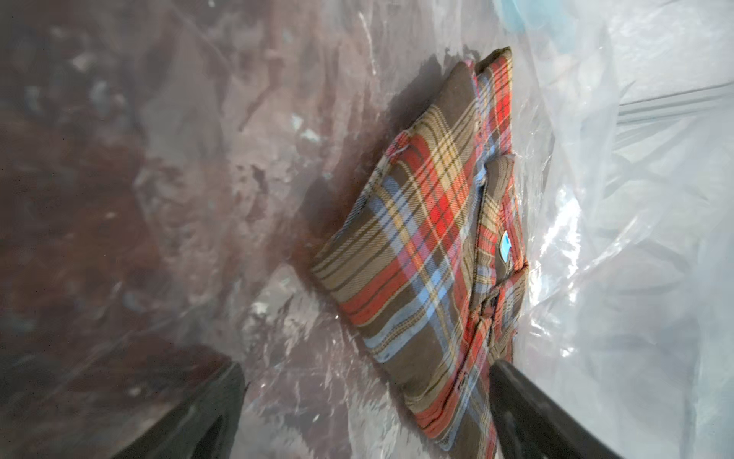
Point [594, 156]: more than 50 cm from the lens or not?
Yes.
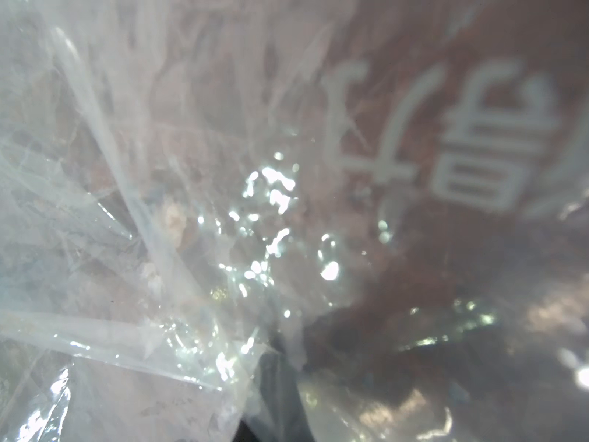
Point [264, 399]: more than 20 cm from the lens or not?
No.
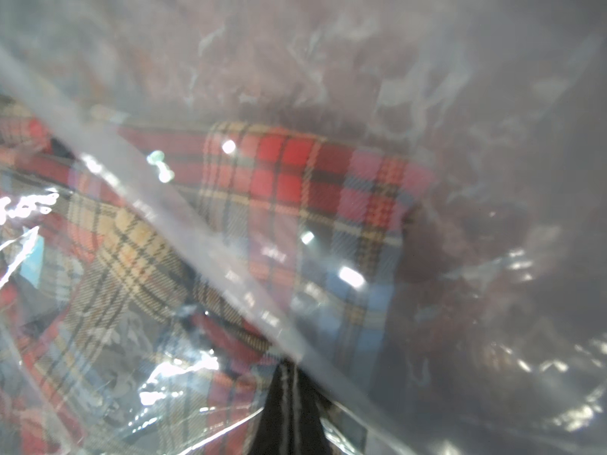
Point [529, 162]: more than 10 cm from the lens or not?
No.
